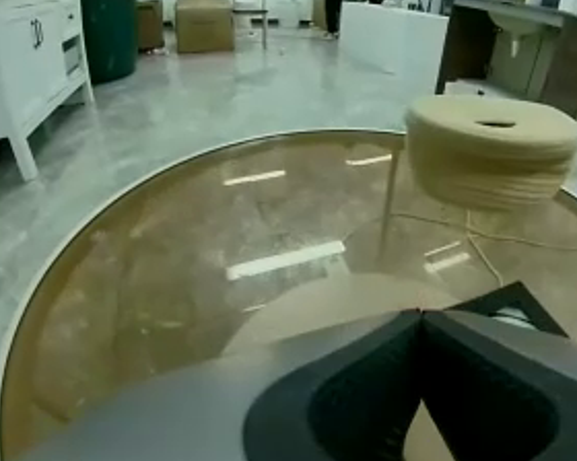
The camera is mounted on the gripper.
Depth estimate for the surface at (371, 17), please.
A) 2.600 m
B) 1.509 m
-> A) 2.600 m
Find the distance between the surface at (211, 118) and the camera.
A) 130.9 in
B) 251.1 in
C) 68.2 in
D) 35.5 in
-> C) 68.2 in
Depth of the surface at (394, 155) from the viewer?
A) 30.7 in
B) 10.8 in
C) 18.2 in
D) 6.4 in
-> C) 18.2 in
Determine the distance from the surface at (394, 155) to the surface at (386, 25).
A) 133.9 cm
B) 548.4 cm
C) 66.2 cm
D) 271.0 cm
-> D) 271.0 cm
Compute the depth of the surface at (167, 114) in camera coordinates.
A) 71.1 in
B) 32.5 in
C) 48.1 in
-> A) 71.1 in
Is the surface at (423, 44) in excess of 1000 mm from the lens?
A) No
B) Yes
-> B) Yes
